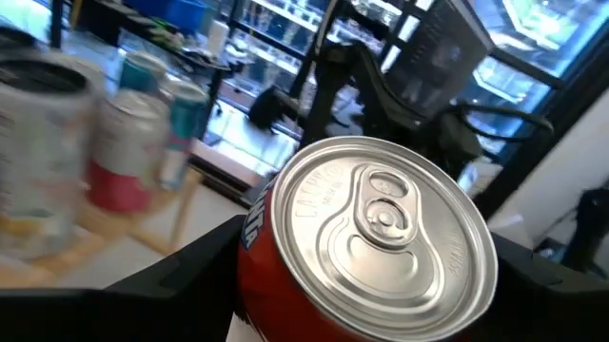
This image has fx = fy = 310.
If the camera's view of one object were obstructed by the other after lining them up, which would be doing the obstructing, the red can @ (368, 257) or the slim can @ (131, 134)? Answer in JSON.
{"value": "the red can"}
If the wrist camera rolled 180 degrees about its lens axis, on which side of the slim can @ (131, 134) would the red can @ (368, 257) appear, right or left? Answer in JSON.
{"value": "left"}
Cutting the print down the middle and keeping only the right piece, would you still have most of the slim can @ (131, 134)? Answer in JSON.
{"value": "no"}
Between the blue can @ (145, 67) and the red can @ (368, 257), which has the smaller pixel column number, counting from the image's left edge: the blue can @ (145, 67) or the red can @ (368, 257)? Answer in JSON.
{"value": "the blue can"}
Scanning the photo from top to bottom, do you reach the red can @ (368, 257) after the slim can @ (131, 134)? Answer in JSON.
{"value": "yes"}
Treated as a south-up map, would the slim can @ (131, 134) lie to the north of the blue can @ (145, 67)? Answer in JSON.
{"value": "yes"}
